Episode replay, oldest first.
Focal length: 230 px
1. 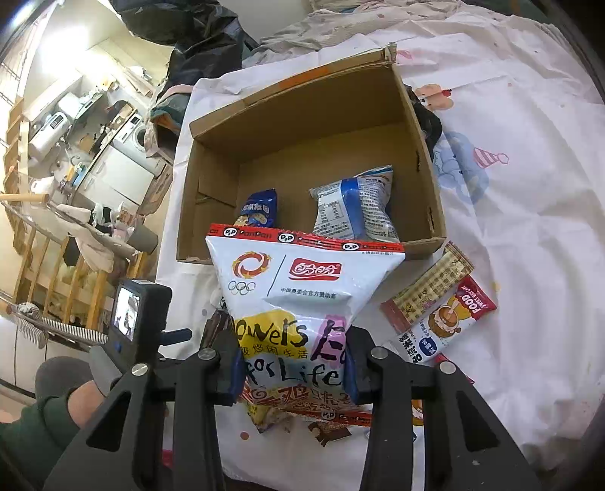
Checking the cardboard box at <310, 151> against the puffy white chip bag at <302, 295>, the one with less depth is the puffy white chip bag.
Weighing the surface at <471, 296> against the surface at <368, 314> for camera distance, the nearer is the surface at <471, 296>.
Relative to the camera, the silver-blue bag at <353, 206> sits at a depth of 20.9 cm.
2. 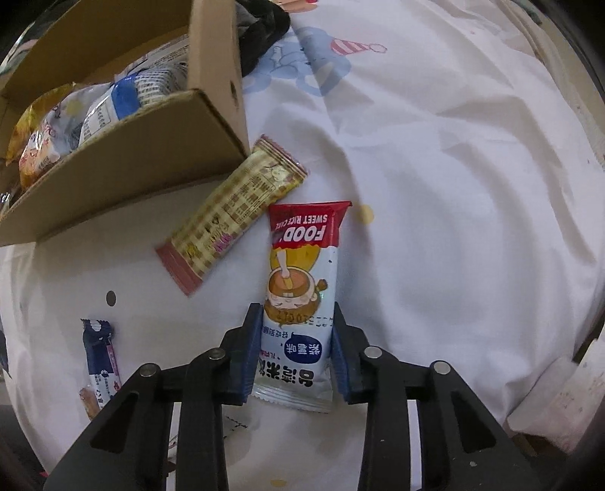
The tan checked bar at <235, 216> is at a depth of 11.7 cm.
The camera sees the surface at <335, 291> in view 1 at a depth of 9.0 cm.
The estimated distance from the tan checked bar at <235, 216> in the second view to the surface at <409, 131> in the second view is 12.5 cm.
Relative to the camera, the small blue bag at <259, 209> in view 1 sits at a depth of 29.2 cm.
